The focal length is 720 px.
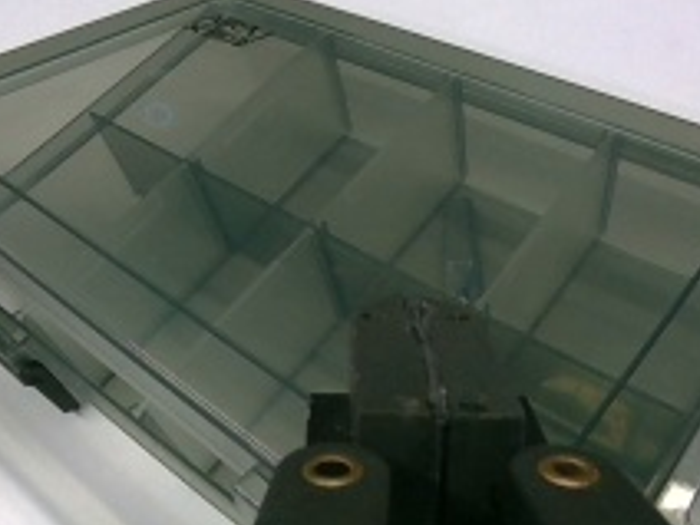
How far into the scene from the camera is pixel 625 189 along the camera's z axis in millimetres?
194

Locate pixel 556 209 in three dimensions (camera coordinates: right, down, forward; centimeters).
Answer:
(5.0, -1.3, 17.5)

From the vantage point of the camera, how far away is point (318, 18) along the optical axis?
0.234m

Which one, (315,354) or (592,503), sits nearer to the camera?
(592,503)

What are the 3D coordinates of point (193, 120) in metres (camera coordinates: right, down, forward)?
(-0.047, -0.043, 0.220)

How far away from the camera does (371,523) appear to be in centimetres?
6.2

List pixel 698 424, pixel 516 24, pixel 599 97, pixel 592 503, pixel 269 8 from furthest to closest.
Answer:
pixel 516 24, pixel 269 8, pixel 599 97, pixel 698 424, pixel 592 503

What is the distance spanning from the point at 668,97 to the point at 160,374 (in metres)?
0.193

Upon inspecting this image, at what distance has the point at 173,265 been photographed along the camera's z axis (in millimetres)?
217

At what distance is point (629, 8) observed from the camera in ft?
0.918

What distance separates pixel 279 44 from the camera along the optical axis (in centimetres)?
24.3

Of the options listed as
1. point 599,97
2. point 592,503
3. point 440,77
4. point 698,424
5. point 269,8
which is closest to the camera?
point 592,503

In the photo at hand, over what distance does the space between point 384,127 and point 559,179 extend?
0.066 meters

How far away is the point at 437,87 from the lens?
8.38 inches

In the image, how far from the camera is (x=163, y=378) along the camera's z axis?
151 millimetres

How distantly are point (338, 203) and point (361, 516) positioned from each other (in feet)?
0.423

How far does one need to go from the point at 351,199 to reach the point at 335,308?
0.032 meters

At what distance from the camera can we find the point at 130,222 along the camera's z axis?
0.198 m

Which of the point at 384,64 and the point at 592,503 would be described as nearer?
the point at 592,503

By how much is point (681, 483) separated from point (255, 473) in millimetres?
79

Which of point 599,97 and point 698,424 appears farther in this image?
point 599,97

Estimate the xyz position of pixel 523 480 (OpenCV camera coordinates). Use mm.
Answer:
(17, 21, 69)
